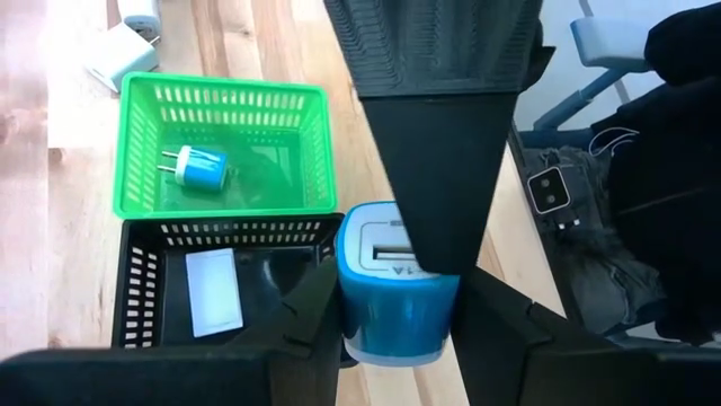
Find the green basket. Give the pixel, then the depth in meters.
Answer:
(225, 143), 0.334 meters

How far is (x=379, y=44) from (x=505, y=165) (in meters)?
0.40

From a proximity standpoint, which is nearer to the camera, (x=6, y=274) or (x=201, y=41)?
(x=6, y=274)

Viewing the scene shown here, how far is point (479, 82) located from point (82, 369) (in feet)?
0.22

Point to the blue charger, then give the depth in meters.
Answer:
[397, 303], 0.080 meters

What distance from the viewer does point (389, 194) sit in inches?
14.50

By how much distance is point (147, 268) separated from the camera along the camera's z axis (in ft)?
0.86

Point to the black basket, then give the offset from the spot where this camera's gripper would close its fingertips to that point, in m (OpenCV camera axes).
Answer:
(143, 296), offset (-0.165, 0.044, 0.145)

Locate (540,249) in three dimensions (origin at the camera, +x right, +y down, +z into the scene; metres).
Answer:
(0.196, 0.048, 0.404)

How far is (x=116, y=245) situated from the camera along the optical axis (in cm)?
28.1

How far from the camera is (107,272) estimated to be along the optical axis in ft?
0.90

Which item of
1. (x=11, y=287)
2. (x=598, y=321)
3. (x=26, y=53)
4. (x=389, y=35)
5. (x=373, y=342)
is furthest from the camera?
(x=598, y=321)

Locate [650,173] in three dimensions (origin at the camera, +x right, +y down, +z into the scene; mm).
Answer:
(507, -59, 638)

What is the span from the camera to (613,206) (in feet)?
2.31

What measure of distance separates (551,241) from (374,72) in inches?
16.06

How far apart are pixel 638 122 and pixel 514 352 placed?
2.701 feet

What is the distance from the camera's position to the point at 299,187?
1.116 ft

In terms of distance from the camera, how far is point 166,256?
286 mm

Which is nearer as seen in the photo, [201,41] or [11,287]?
[11,287]

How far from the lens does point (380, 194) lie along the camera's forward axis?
0.36 metres
